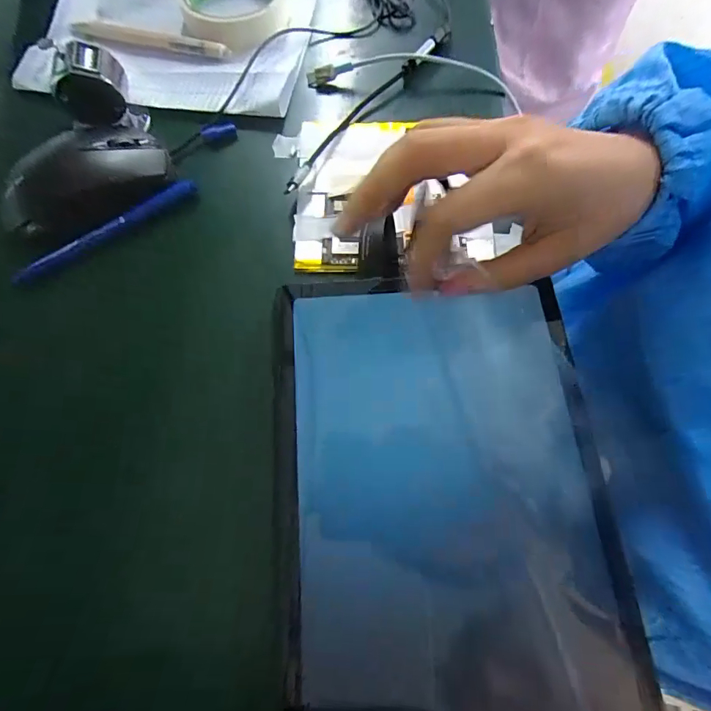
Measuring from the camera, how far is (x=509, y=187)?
0.161m

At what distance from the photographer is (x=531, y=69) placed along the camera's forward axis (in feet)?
2.255

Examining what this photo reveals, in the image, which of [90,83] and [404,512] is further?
[404,512]

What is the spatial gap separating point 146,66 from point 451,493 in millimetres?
439

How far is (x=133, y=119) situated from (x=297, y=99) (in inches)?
5.01

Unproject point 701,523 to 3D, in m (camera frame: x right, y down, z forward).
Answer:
(0.163, 0.079, 0.204)

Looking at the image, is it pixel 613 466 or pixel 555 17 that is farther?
pixel 555 17

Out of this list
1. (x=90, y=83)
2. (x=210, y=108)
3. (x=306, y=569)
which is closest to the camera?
(x=90, y=83)

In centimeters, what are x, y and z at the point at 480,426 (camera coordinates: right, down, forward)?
(11.4, 6.5, 39.5)

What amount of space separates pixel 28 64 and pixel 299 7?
0.216 metres

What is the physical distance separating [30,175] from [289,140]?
16.6 centimetres

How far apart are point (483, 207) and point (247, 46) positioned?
1.016ft

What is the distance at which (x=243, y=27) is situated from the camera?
0.345 m

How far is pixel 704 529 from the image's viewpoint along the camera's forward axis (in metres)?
0.203

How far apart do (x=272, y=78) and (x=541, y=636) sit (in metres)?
0.423

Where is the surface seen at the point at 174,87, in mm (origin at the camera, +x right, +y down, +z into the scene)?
(-140, -207, 335)

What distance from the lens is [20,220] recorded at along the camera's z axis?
27.7 cm

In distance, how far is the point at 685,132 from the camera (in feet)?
0.615

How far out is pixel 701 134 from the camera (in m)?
0.188

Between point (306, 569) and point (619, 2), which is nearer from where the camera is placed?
point (306, 569)

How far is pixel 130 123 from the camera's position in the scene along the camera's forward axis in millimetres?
335

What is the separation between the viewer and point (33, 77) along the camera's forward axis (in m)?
0.329

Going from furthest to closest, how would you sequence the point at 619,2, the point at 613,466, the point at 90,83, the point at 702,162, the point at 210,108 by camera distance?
the point at 619,2 → the point at 210,108 → the point at 90,83 → the point at 613,466 → the point at 702,162
